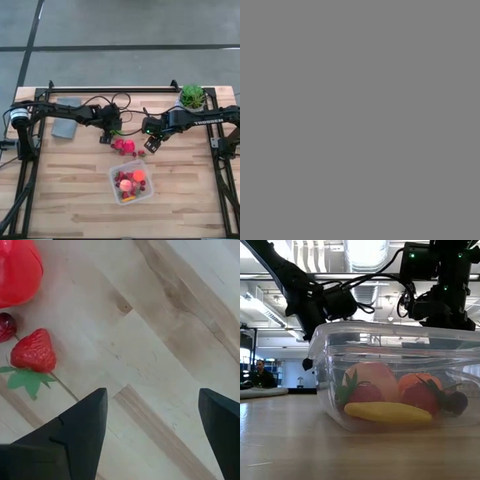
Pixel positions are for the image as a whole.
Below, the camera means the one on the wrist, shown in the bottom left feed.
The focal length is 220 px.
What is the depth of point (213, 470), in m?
0.199
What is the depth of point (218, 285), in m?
0.178
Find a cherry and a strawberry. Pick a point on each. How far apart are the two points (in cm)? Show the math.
Cherry: pixel (0, 328), depth ≈ 15.9 cm
Strawberry: pixel (35, 351), depth ≈ 15.4 cm
Difference in the image plane ≈ 3.3 cm
Depth difference = 15.9 - 15.4 = 0.5 cm
Straight-line distance = sqrt(difference in the image plane^2 + depth difference^2) = sqrt(3.3^2 + 0.5^2) = 3.3 cm
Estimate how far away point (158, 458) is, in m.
0.196
